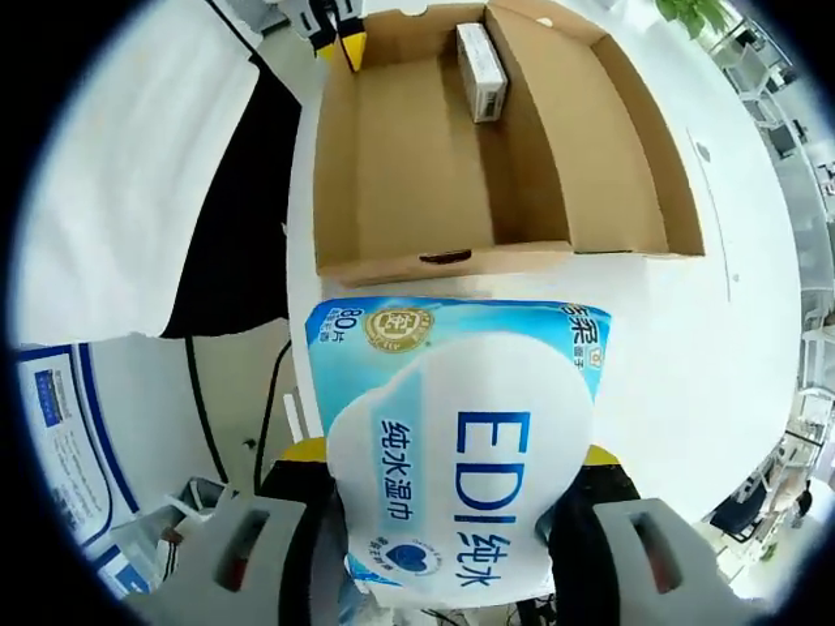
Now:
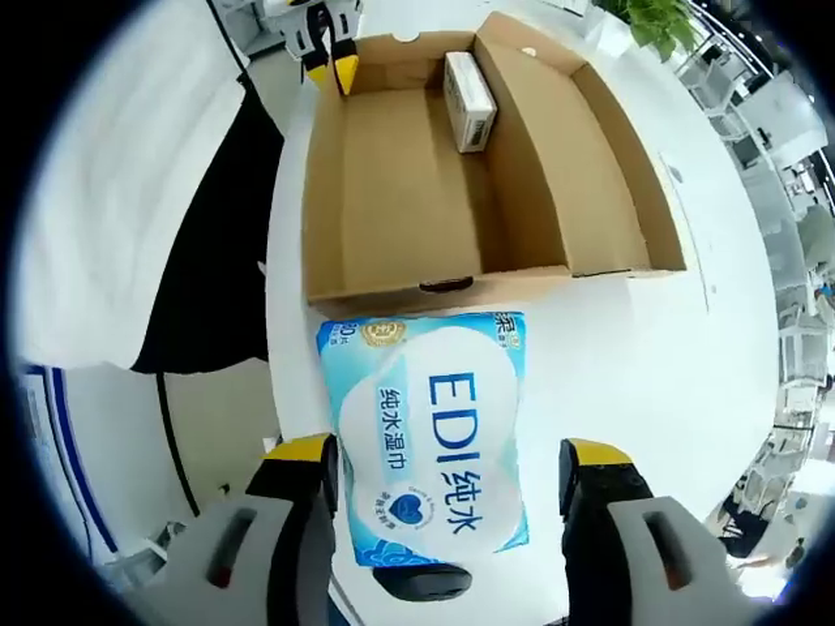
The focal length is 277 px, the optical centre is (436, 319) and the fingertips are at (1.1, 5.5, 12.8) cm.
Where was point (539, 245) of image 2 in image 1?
[547, 219]
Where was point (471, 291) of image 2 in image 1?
[473, 265]
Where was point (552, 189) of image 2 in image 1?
[556, 162]
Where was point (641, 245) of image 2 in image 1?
[657, 224]
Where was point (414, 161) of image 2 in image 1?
[426, 132]
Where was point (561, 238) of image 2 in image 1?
[565, 212]
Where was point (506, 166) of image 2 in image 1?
[519, 137]
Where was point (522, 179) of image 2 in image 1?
[532, 151]
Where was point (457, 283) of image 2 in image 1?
[456, 255]
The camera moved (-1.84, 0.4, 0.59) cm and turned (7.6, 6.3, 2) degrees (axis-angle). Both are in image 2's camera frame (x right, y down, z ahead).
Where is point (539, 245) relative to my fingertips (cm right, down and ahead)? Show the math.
Same point in image 1: (547, 219)
Lens distortion: small
Corrected for the turn = (547, 219) rotated by (-7.6, -6.3, -2) degrees = (507, 259)
Disparity in x = 507 − 539 = -32 px
Pixels from centre = 507 − 436 = 71 px
Depth = (focal length × move right − pixels from centre × move ahead) / disparity = (277 × (-1.84) − 71 × 0.59) / (-32) = (-509.68 − 41.89) / (-32) = -551.57 / (-32) = 17.2 cm
Right of the camera ≈ 6.9 cm
Down from the camera ≈ -5.0 cm
Offset = (right, down, depth) − fingertips = (6.9, -5.0, 17.2) − (1.1, 5.5, 12.8) = (5.8, -10.5, 4.4) cm
Between the fingers? no
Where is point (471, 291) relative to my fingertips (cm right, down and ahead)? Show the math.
Same point in image 1: (473, 265)
Lens distortion: small
Corrected for the turn = (473, 265) rotated by (-7.6, -6.3, -2) degrees = (441, 302)
Disparity in x = 441 − 471 = -30 px
Pixels from centre = 441 − 436 = 5 px
Depth = (focal length × move right − pixels from centre × move ahead) / disparity = (277 × (-1.84) − 5 × 0.59) / (-30) = (-509.68 − 2.95) / (-30) = -512.63 / (-30) = 17.1 cm
Right of the camera = (x − centre x) × depth / focal length = (471 − 436) × 17.1 / 277 = 2.2 cm
Down from the camera = (y − centre y) × depth / focal length = (291 − 319) × 17.1 / 277 = -1.7 cm
Offset = (right, down, depth) − fingertips = (2.2, -1.7, 17.1) − (1.1, 5.5, 12.8) = (1.1, -7.2, 4.3) cm
Between the fingers? no
